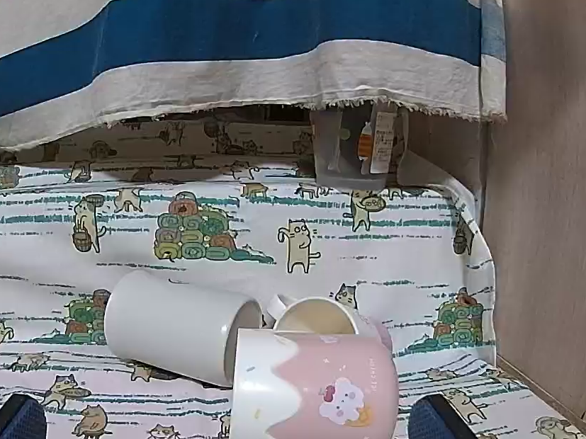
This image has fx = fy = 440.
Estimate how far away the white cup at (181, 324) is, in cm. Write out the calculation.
Actual span ~ 7.3 cm
Edges: (168, 370), (193, 284)
Span in the image = sqrt((193 - 168)**2 + (370 - 284)**2) = 90 px
Distance = focal length * actual span / span in the image = 440 * 7.3 / 90 = 35.7 cm
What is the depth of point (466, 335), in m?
0.432
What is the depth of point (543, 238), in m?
0.318
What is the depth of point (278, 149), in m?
0.540
